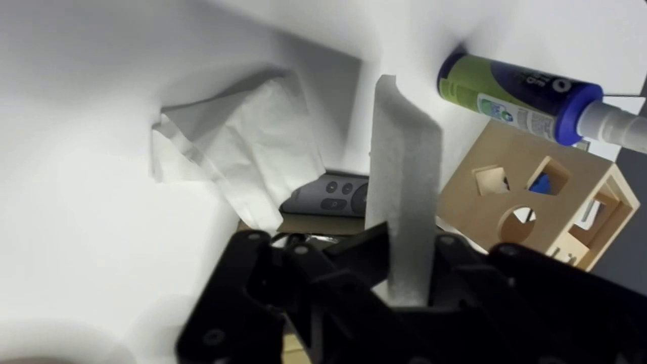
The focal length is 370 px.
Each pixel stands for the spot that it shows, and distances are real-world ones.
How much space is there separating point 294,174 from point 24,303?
0.756 feet

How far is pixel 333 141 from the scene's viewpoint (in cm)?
35.6

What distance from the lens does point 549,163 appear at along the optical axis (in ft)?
1.287

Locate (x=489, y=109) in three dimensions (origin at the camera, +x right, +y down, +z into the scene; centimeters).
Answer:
(15.0, -6.7, 34.1)

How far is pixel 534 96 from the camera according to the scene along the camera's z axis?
0.303 m

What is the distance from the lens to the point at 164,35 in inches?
9.72

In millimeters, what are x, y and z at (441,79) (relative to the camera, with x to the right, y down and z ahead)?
(117, -106, 378)

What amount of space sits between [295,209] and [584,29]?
42.0 centimetres

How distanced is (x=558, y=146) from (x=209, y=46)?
35.3cm

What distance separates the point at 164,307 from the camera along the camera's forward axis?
0.346 m

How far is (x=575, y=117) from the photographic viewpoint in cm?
28.4

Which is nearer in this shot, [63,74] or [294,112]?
[63,74]

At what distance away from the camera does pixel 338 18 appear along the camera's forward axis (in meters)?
0.303

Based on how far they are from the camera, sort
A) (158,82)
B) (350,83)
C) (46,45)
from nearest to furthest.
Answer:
(46,45)
(158,82)
(350,83)

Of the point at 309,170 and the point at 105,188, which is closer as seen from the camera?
the point at 105,188

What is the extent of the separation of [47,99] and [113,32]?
59 millimetres

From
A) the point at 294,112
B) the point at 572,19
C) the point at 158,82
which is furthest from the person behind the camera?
the point at 572,19

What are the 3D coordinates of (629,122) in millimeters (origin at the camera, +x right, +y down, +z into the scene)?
(214, -43, 262)

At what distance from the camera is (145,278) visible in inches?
12.74

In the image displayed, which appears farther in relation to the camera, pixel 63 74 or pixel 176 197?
pixel 176 197

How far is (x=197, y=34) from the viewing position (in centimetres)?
25.7

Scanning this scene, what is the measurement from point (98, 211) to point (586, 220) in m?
0.523
